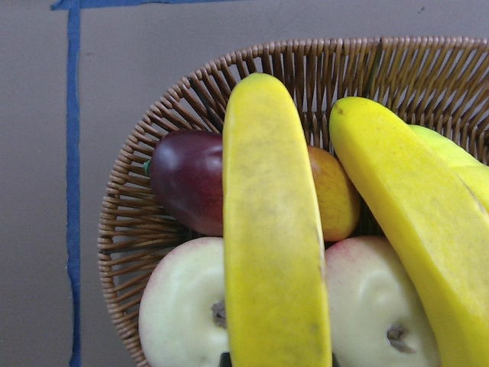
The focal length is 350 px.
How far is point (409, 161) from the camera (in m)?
0.163
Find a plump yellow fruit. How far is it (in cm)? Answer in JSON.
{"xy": [277, 316], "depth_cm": 10.8}
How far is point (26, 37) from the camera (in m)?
0.255
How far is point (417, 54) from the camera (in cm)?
19.8
